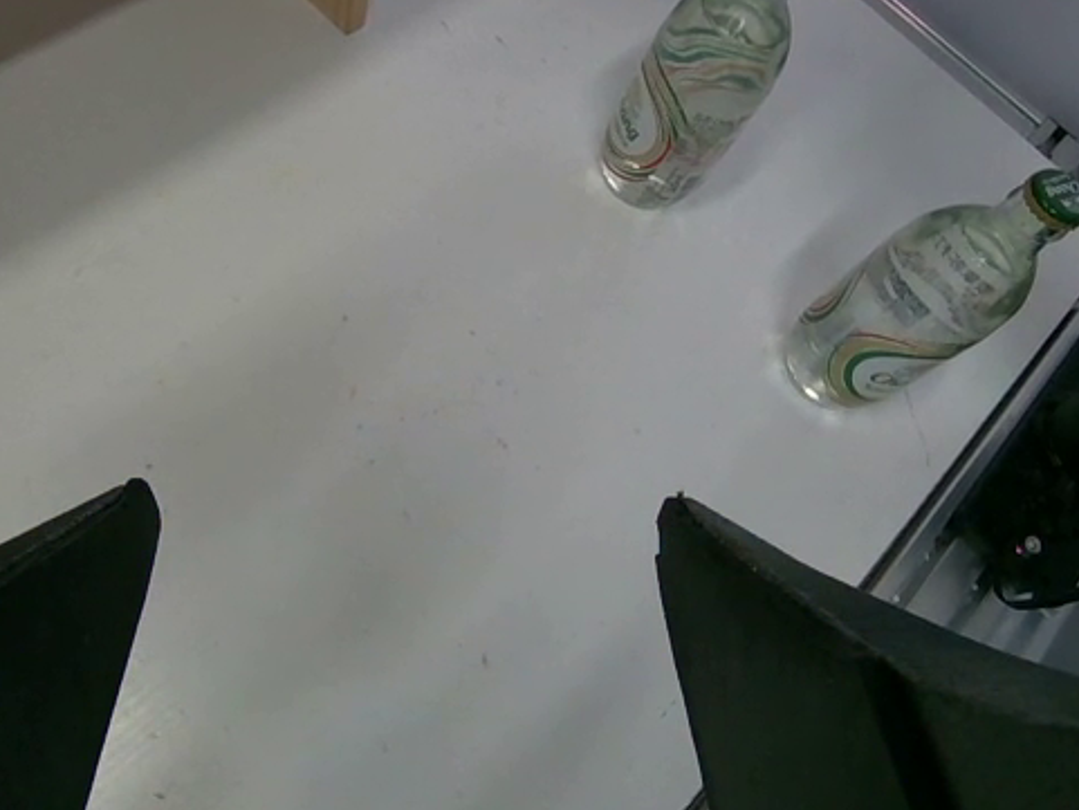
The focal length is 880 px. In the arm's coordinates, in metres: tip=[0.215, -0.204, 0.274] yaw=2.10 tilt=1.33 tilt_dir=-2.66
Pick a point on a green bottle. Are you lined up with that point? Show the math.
Green bottle: pixel (952, 277)
Going straight down, the gripper lands at: (308, 698)
Offset right in the picture: about 0.262 m
Offset up in the picture: about 0.173 m
Picture right, in the arm's axes = (cos(yaw), sin(yaw)) = (cos(2.10), sin(2.10)) = (-0.505, 0.863)
Picture up, in the arm's axes = (-sin(yaw), cos(yaw)) = (-0.863, -0.505)
Move = offset right * picture right + offset up * picture up = 0.262 * (-0.505, 0.863) + 0.173 * (-0.863, -0.505) = (-0.282, 0.139) m
New position = tip + move = (0.215, -0.204) + (-0.282, 0.139) = (-0.067, -0.065) m
Distance to move = sqrt((-0.282)^2 + 0.139^2) = 0.314 m
Lined up (within 0.02 m)? 0.314 >= 0.02, so no
